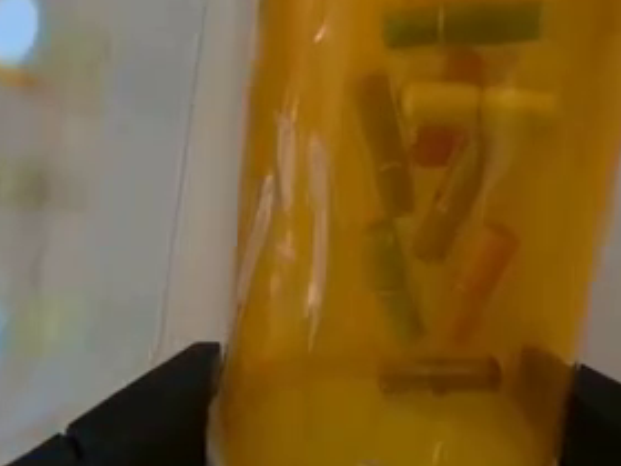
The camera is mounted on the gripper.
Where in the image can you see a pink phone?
I don't see the pink phone anywhere in the frame.
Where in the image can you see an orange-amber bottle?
[420, 234]
